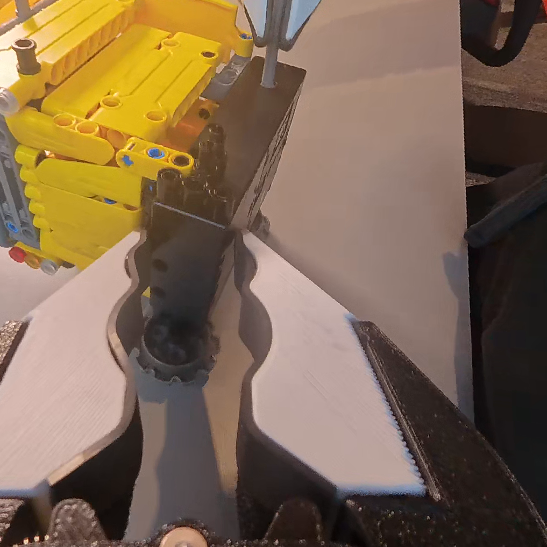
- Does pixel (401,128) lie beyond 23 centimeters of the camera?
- yes
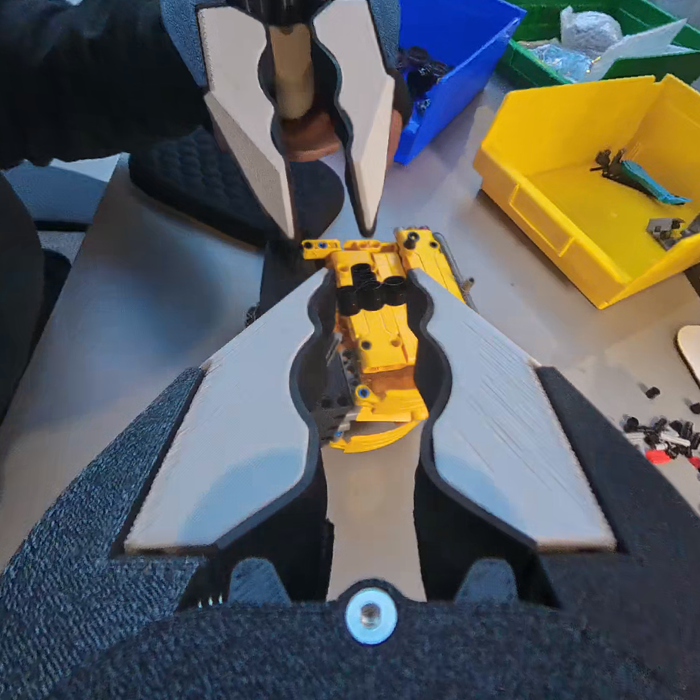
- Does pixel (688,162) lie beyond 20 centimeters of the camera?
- yes
